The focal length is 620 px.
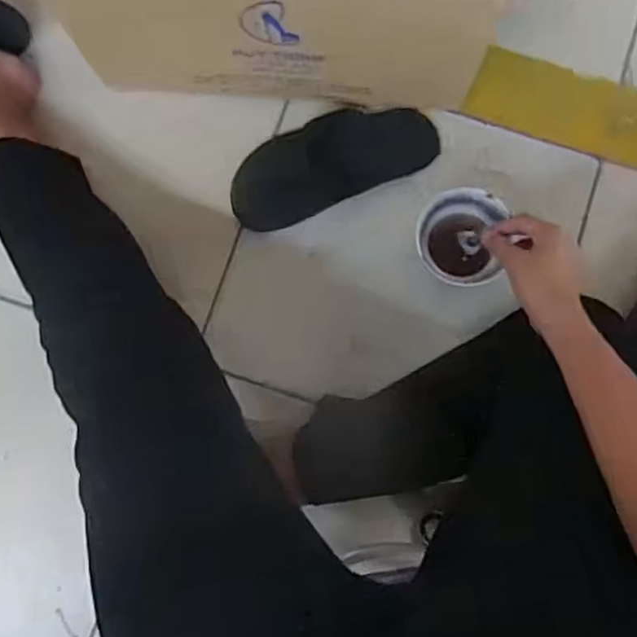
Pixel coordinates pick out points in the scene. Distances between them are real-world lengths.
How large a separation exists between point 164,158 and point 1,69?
0.213 metres

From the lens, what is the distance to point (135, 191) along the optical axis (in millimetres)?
738

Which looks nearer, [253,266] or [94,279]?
[94,279]

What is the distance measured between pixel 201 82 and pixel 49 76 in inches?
7.58

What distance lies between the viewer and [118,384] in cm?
54.6

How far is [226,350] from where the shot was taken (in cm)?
75.5

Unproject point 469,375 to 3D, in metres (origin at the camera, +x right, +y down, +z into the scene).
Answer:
(0.148, 0.053, 0.604)

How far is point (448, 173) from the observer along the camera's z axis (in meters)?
0.758

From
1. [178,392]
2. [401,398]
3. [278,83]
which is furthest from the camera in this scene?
[278,83]

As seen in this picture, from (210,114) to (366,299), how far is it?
0.303 metres

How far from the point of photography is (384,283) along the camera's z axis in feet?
2.504

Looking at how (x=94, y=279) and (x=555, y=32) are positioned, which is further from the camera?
(x=555, y=32)

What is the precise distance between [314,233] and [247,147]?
138 mm

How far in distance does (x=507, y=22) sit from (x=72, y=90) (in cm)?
55.8

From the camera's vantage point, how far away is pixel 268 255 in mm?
762

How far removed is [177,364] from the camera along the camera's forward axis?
0.556m

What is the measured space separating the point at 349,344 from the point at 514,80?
15.19 inches

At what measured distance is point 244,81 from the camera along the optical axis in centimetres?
72.4

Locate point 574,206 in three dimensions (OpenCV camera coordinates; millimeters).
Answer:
(317, -142, 749)

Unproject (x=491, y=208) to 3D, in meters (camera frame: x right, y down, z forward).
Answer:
(0.201, -0.131, 0.705)

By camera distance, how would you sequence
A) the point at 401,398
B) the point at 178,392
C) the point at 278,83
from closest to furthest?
the point at 178,392, the point at 401,398, the point at 278,83

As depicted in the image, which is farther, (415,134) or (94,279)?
(415,134)

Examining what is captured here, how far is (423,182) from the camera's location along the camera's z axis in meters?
0.762
